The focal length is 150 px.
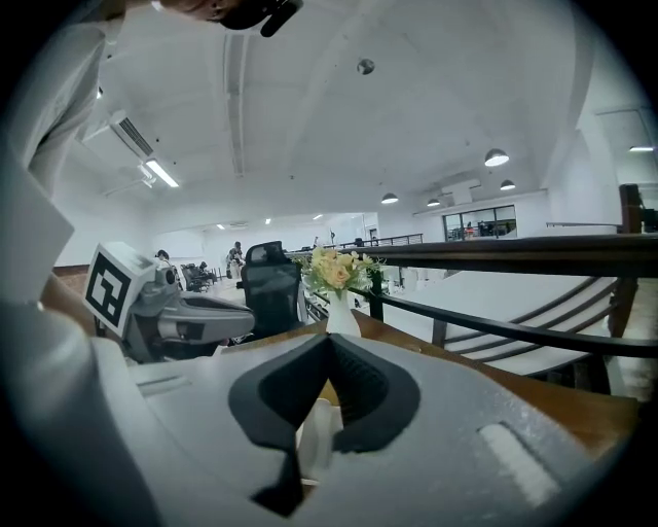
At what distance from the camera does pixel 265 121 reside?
2164 mm

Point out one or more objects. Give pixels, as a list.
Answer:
- pale case (317, 433)

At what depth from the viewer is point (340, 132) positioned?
2705mm

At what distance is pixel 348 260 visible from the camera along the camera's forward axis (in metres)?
0.35

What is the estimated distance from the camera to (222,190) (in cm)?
337.0

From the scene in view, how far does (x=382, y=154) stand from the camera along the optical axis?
348.2 centimetres

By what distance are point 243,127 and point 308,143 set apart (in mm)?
1417

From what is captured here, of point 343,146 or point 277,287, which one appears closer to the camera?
point 277,287

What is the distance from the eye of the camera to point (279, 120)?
2213 millimetres

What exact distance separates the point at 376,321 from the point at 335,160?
13.762 ft

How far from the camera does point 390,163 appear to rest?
3.83 meters

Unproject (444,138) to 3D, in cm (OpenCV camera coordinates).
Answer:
(263.4, -276.9, 256.3)

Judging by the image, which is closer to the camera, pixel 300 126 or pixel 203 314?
pixel 203 314

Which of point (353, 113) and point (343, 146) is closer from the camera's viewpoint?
point (353, 113)

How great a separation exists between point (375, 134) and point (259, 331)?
13.001ft

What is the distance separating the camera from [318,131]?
2.63 meters

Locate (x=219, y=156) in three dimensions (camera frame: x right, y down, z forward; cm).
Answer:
(-234.6, -215.3, 253.8)

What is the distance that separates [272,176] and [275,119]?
163.3cm
